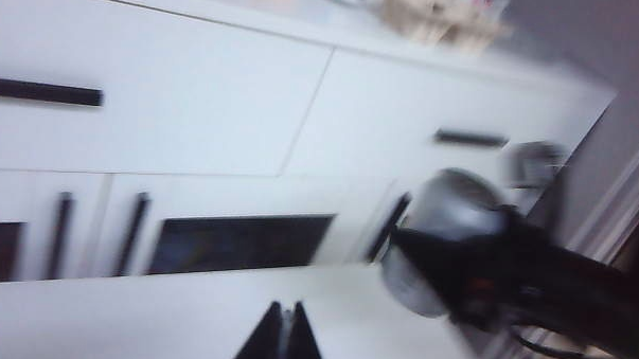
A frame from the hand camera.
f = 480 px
If the end effector travels 200 mm straight along where it's pointed, does it stop short of the handle at 10,88? Reply YES or NO.
YES
Lateral offset direction of the handle at 10,88 relative to the TCP: left or right? Reply in plain English.
To center on the handle at 10,88, the arm must translate left.
